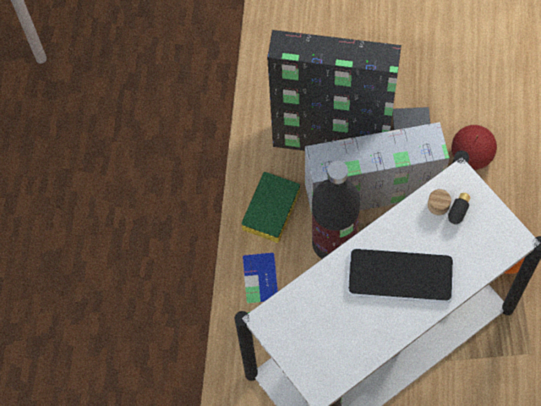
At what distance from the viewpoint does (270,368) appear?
2005mm

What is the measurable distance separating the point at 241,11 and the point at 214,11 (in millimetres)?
72

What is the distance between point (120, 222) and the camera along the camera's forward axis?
120.23 inches

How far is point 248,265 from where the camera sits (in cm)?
208.7

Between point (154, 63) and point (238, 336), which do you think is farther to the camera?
point (154, 63)

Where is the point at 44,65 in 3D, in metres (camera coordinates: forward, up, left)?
(3.231, 0.362, 0.595)

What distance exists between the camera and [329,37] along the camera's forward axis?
188.2 centimetres

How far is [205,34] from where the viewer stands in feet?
10.672

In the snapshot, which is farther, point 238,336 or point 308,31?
point 308,31

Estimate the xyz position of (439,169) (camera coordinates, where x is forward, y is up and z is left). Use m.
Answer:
(2.015, 0.055, -0.277)

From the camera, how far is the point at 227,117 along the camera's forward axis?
3157mm

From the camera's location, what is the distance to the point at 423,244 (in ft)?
5.773

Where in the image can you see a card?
(259,277)

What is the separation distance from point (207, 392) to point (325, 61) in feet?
1.882

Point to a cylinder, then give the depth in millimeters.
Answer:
(439, 202), 1758 millimeters

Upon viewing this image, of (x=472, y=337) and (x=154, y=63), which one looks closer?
(x=472, y=337)

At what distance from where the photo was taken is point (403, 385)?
6.522 feet

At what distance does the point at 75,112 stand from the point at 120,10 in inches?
12.55

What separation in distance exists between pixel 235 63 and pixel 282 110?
1209 mm
